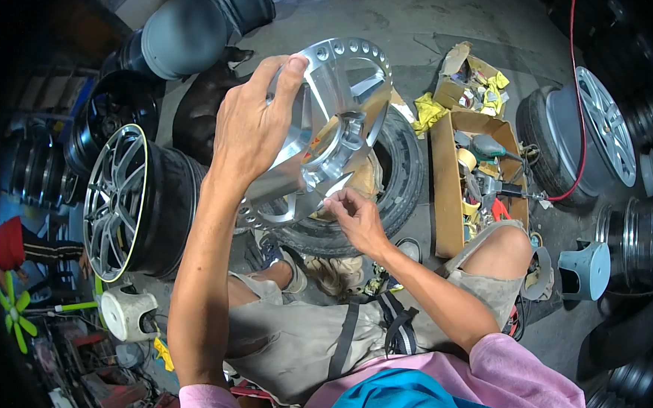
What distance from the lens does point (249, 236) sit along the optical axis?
785 mm

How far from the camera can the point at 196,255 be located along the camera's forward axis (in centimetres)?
18.8

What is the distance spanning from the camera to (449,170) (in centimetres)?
60.9

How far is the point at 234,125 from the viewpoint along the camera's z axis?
0.189 m

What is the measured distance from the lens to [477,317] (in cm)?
26.4

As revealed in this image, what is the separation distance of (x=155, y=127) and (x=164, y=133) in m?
0.123

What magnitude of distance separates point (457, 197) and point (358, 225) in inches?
15.01

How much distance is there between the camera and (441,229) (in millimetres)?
633

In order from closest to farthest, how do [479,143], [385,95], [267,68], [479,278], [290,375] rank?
[267,68] → [290,375] → [479,278] → [385,95] → [479,143]

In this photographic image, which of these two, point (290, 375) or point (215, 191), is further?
point (290, 375)

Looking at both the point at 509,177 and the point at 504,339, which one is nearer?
the point at 504,339

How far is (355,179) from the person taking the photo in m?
0.562

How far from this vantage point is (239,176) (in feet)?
0.641

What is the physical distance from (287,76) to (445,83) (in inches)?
27.68

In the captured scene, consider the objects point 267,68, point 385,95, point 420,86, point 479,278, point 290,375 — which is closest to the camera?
point 267,68

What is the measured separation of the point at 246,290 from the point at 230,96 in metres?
0.282

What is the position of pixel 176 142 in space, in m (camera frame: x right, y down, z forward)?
(-0.696, -0.296, 0.866)

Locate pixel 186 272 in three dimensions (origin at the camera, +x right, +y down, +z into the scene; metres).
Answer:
(-0.140, 0.065, 0.188)

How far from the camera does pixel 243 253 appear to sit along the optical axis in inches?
30.90

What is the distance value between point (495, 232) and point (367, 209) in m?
0.246

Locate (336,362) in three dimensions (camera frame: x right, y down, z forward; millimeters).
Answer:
(13, 269, 321)

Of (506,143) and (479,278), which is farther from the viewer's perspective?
(506,143)

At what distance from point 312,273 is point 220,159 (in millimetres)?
581
